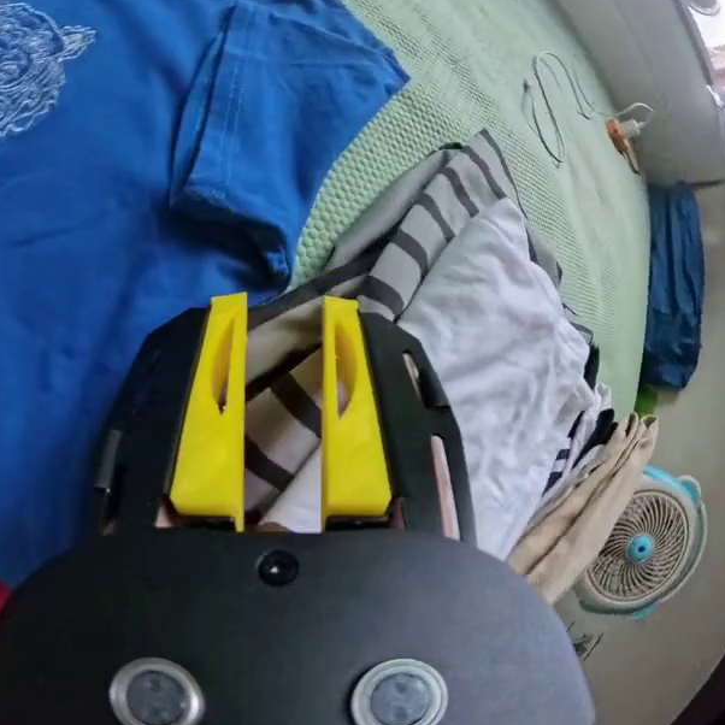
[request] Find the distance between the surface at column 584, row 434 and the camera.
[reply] Approximately 32.2 cm.
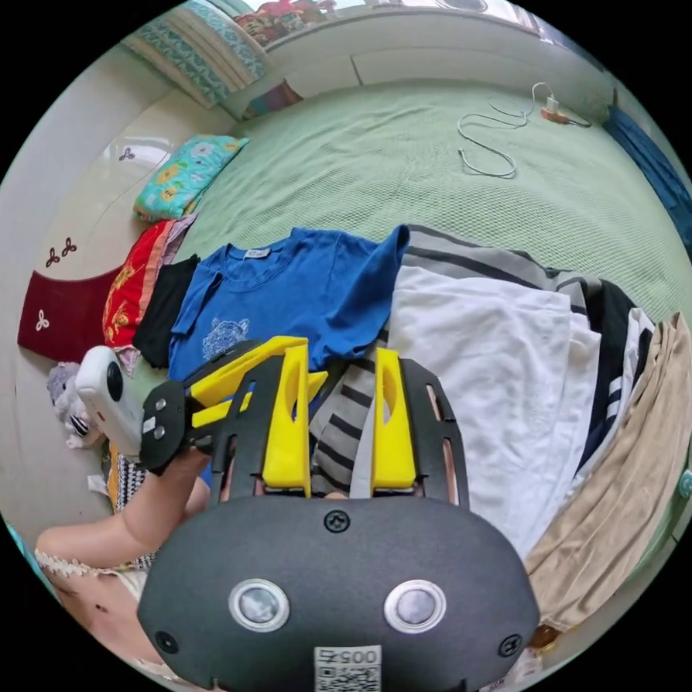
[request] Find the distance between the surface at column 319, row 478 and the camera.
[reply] Approximately 23.1 cm.
